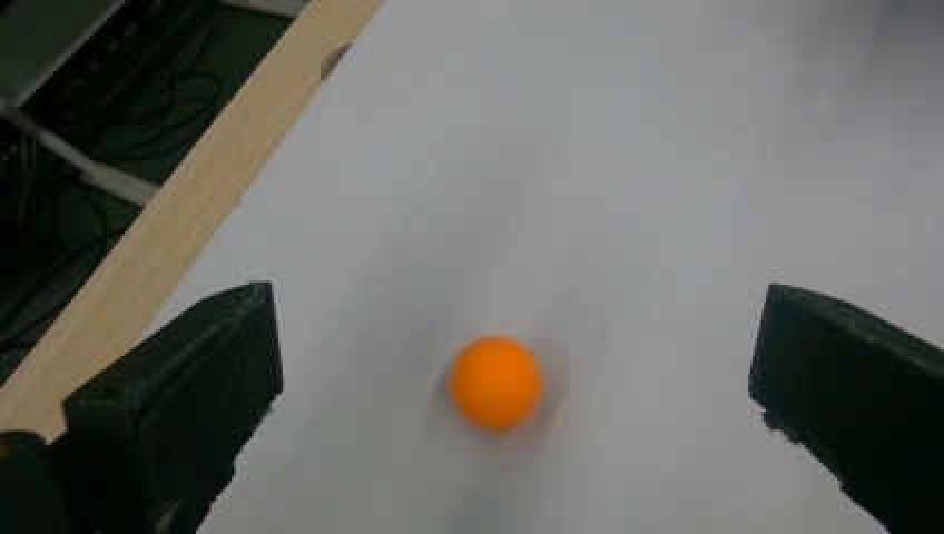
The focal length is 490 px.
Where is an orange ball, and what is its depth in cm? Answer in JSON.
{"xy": [497, 372], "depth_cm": 20.5}
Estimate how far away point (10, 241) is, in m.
1.15
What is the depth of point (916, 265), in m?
0.22
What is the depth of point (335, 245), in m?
0.30
